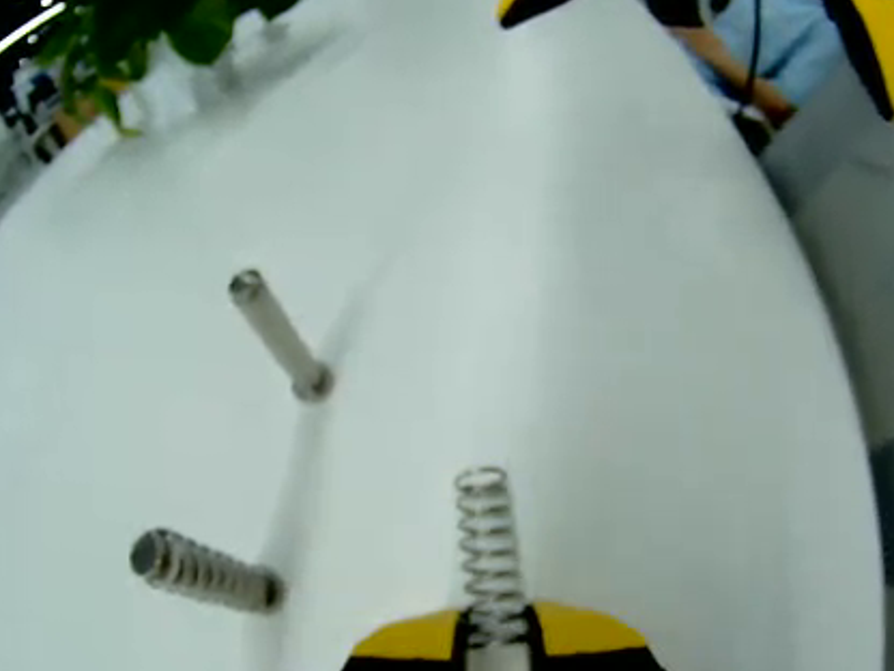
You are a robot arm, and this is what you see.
can see the bare pin = 1
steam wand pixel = Not in this picture
spring pixel = (484, 540)
